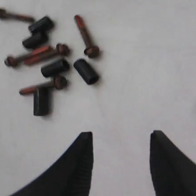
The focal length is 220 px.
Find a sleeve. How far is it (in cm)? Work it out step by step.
Pixel: (86, 71)
Edges: (78, 59), (95, 82)
Size in pixels = √((95 − 78)² + (82 − 59)²) = 29 px
Physical size ≈ 3.7 cm
Distance from the camera = focal length × physical size ÷ size in pixels = 220 × 3.7 ÷ 29 = 28.1 cm
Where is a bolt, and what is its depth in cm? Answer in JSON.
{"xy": [85, 35], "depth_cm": 28.9}
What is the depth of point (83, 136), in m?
0.109
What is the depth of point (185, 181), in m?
0.073
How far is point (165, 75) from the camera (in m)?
0.245
